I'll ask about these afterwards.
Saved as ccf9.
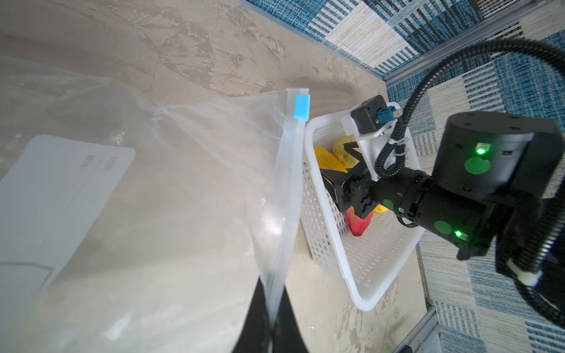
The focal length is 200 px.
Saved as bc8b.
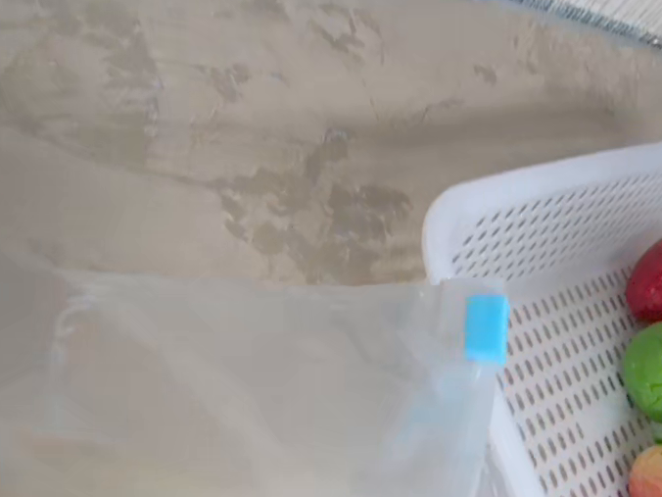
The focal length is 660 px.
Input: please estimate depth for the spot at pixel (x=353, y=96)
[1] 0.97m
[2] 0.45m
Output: [2]
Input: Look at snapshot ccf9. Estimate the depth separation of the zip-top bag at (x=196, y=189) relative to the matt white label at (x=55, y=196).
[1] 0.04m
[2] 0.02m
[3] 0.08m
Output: [3]
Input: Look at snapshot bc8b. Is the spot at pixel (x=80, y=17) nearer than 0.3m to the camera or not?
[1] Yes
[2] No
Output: [2]
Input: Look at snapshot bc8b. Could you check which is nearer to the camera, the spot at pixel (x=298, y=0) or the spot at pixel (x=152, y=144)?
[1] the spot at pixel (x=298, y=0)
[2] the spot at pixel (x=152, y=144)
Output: [2]
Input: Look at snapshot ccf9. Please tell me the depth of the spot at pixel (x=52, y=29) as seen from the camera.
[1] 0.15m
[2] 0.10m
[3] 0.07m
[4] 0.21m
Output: [4]
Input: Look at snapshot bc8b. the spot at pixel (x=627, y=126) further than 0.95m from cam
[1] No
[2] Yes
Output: [1]
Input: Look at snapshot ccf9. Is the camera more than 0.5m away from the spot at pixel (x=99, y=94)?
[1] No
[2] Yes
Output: [1]
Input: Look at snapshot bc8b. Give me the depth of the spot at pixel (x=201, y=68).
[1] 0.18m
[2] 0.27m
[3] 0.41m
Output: [3]
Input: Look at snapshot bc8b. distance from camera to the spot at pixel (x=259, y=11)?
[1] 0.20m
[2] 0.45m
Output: [2]
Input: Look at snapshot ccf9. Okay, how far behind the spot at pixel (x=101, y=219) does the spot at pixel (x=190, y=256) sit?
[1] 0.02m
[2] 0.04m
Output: [2]
